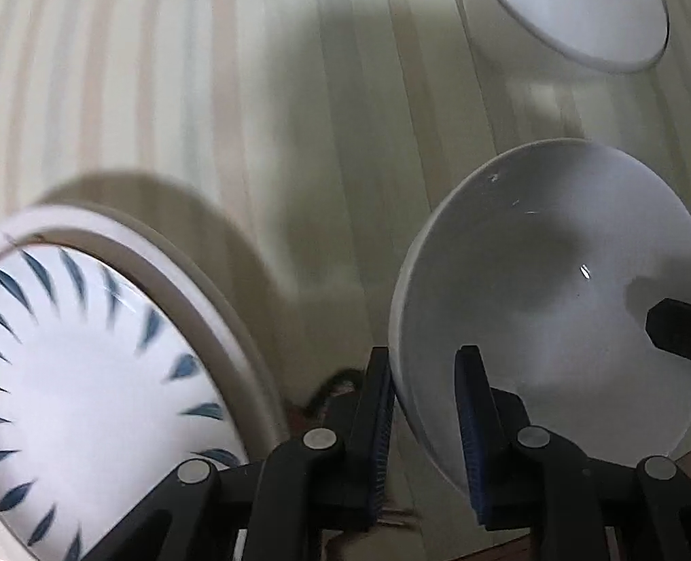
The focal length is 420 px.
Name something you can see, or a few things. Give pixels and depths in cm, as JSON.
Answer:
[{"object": "striped desk", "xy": [182, 60], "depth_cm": 18.2}, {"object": "plain white bowl", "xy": [547, 291], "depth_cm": 14.8}, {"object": "blue-leaf patterned bowl", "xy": [79, 400], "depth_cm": 16.9}]

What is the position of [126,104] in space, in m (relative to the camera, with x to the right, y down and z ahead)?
(-0.118, -0.087, 0.182)

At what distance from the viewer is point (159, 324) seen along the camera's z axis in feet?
0.51

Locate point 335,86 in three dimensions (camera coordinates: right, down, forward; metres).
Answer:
(-0.007, -0.092, 0.185)

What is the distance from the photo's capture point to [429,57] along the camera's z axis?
0.19 metres

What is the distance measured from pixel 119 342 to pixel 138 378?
1.8cm

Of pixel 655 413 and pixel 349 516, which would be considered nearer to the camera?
pixel 349 516

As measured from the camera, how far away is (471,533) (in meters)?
0.19

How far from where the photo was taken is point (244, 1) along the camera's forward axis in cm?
18.2

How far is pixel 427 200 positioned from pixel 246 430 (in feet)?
0.42

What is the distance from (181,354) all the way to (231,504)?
98 millimetres

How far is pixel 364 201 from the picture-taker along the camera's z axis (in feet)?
0.61

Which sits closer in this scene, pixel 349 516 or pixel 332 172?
pixel 349 516

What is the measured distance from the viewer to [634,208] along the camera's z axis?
0.391 ft

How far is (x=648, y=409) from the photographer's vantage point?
0.395 feet

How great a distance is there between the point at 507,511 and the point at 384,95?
18.0 centimetres

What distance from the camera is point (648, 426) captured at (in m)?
0.12

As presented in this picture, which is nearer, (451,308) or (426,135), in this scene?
(451,308)
